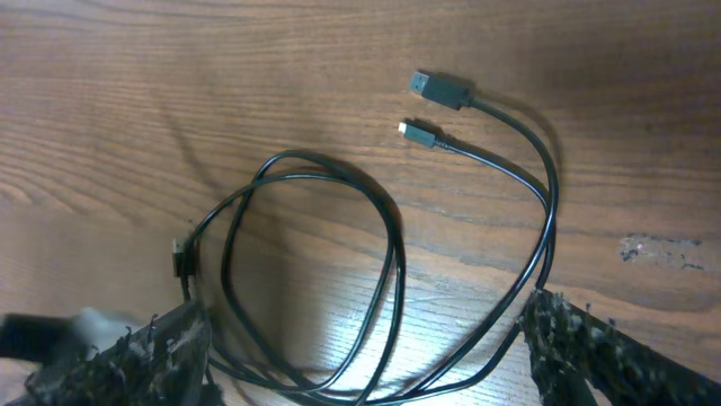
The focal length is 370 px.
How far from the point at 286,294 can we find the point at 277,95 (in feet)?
0.51

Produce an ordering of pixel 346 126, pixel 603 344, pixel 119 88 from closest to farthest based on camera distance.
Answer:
pixel 603 344 → pixel 346 126 → pixel 119 88

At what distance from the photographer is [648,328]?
0.641 ft

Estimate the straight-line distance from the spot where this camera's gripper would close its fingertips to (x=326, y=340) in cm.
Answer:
18.4

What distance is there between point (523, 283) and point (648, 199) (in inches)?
3.18

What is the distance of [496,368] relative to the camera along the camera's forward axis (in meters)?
0.22

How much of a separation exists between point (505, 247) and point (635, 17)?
14.8cm

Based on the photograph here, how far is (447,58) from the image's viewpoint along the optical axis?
24.2cm

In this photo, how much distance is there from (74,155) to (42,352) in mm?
269

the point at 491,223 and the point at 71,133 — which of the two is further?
the point at 71,133

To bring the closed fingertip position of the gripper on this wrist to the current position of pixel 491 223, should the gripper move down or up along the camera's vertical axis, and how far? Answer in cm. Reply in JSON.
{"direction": "up", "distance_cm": 2.1}

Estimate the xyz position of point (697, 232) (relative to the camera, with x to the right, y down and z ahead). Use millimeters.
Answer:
(178, 16, 189)

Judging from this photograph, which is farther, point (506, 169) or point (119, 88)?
point (119, 88)

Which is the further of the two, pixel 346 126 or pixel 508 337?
pixel 346 126

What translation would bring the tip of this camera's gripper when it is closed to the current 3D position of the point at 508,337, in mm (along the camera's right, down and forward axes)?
(92, 48, 126)

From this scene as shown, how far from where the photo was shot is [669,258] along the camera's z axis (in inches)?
7.60

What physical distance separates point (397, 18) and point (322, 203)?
0.14 meters

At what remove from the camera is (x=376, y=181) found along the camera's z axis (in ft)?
0.84

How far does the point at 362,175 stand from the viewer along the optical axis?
0.26 meters

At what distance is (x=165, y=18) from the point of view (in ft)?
1.12

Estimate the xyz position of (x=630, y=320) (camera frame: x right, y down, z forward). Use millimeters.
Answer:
(150, 65, 198)

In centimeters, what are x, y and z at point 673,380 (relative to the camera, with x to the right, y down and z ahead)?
(5.1, 2.9, 5.8)

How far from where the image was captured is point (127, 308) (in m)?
0.34

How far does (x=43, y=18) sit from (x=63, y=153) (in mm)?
164

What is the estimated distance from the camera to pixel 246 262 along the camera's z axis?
0.29 meters

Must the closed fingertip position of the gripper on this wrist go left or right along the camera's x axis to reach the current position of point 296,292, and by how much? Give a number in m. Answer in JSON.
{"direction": "left", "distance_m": 0.045}

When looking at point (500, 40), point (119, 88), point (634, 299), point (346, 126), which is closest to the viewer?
point (634, 299)
